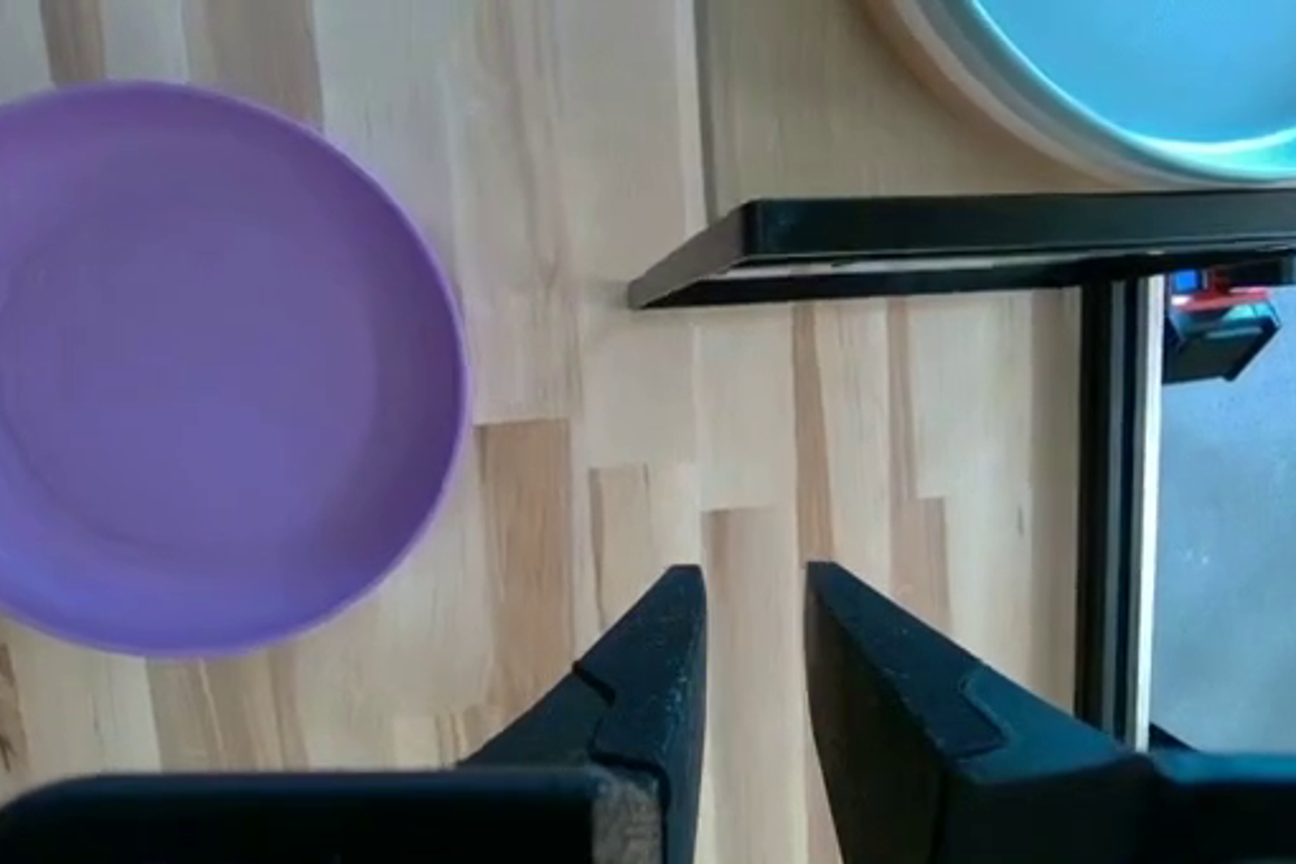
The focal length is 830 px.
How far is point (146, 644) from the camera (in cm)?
29.3
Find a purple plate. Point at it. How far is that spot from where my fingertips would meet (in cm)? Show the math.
Where the fingertips would meet: at (759, 599), depth ≈ 10.9 cm
Purple plate: at (161, 372), depth ≈ 30.0 cm
Ahead = object depth - fingertip depth = 30.0 - 10.9 = 19.1 cm
Right of the fingertips ≈ -20.1 cm
Down from the fingertips ≈ -5.1 cm
Total distance = √(ahead² + right² + down²) = √(19.1² + (-20.1)² + (-5.1)²) = 28.2 cm
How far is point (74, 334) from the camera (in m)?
0.292
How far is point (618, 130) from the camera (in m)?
0.326
